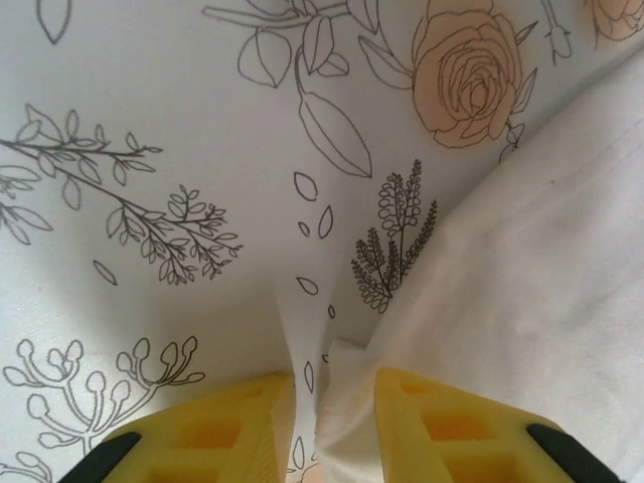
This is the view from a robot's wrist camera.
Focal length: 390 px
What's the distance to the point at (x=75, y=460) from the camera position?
Around 82 millimetres
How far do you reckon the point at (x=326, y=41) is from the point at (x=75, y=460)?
Around 98 millimetres
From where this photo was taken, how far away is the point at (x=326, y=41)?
Around 69 millimetres
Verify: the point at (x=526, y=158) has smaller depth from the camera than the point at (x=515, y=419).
No
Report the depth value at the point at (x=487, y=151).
Around 87 millimetres
